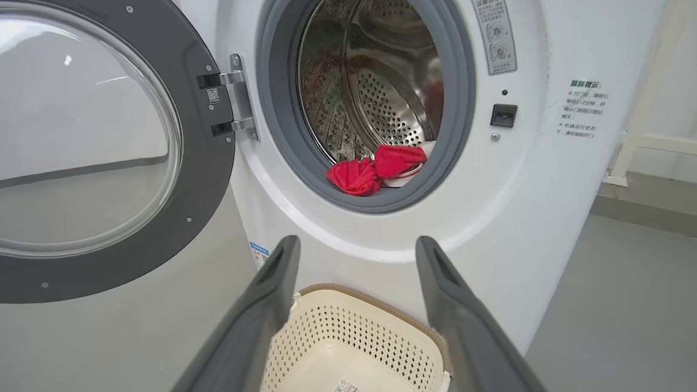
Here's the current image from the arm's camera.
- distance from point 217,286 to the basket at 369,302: 438 millimetres
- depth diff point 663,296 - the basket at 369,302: 98 millimetres
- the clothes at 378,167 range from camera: 479 millimetres
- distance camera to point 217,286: 731 millimetres
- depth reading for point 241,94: 477 millimetres
